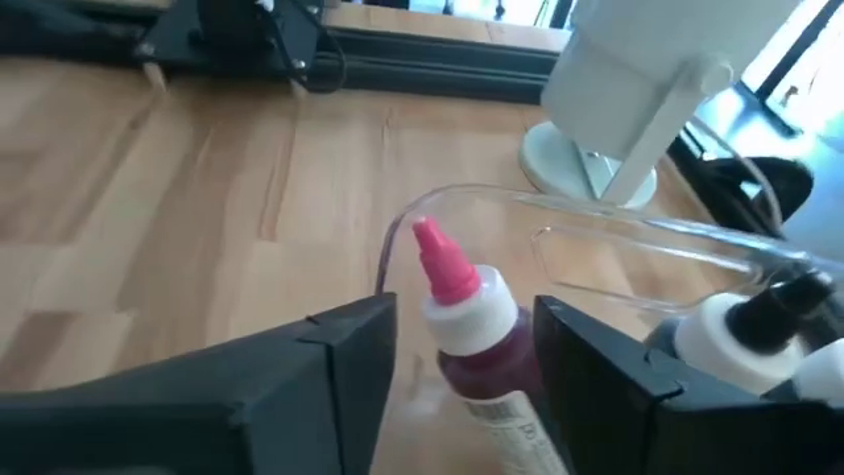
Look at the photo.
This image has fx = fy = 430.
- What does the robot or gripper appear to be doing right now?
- It seems to be picking up a small bottle from a clear container, or putting it in.
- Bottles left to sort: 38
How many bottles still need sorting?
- There are 38 bottles left to sort.
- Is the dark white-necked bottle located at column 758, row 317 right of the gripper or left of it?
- right
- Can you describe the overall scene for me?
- Two dark gripper jaws are on either side of a small bottle with a pink tip and a white cap, which is by a clear container on a wooden table. More bottles, at least one with a black tip, are at the right. Behind them are a white device on a round base, a dark rail with a cable, and bright windows.
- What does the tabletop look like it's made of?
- It looks like it's made of light-coloured wooden strips joined together.
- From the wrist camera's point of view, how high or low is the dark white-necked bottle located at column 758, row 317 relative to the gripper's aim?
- 0.002 m down
